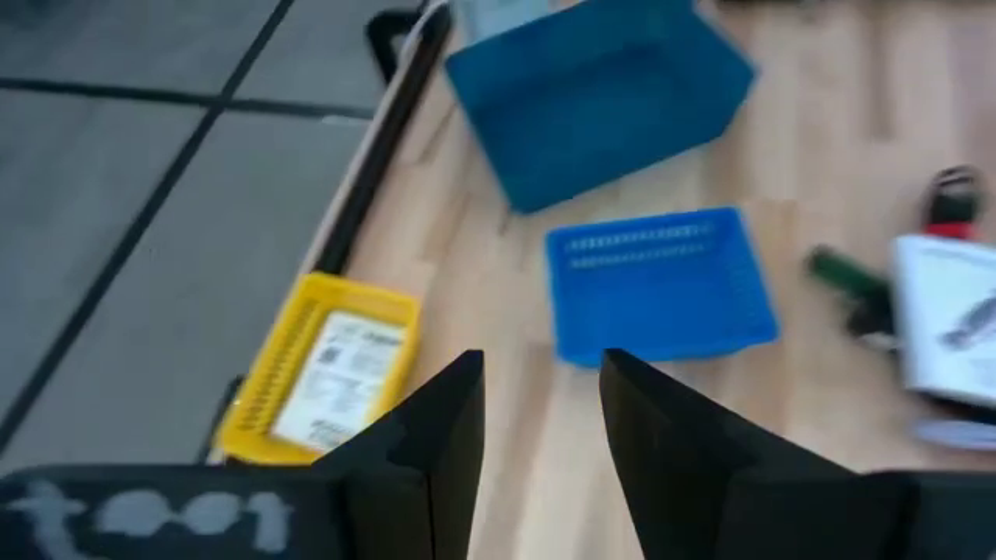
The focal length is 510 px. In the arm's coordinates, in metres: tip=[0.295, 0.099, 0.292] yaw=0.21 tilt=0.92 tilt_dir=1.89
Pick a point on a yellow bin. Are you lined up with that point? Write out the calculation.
Yellow bin: pixel (319, 366)
Where the gripper would land if lowered vertically: (579, 531)
Error right in the image ≈ -0.199 m
Error up in the image ≈ 0.120 m
Image right, in the arm's axes = (cos(yaw), sin(yaw)) = (cos(0.21), sin(0.21)) = (0.978, 0.208)
Image up, in the arm's axes = (-sin(yaw), cos(yaw)) = (-0.208, 0.978)
Move = error right × image right + error up × image up = -0.199 × (0.978, 0.208) + 0.120 × (-0.208, 0.978) = (-0.220, 0.076) m
Target = tip + move = (0.295, 0.099) + (-0.220, 0.076) = (0.075, 0.175) m
Distance to move = √((-0.220)² + 0.076²) = 0.233 m
Lined up (within 0.02 m)? 0.233 ≥ 0.02, so no
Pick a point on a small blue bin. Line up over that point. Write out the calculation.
Small blue bin: pixel (662, 288)
Where the gripper would land if lowered vertically: (579, 531)
Error right in the image ≈ 0.086 m
Error up in the image ≈ 0.186 m
Image right, in the arm's axes = (cos(yaw), sin(yaw)) = (cos(0.21), sin(0.21)) = (0.978, 0.208)
Image up, in the arm's axes = (-sin(yaw), cos(yaw)) = (-0.208, 0.978)
Move = error right × image right + error up × image up = 0.086 × (0.978, 0.208) + 0.186 × (-0.208, 0.978) = (0.045, 0.200) m
Target = tip + move = (0.295, 0.099) + (0.045, 0.200) = (0.340, 0.299) m
Distance to move = √(0.045² + 0.200²) = 0.205 m
Lined up already (within 0.02 m)? 0.205 ≥ 0.02, so no
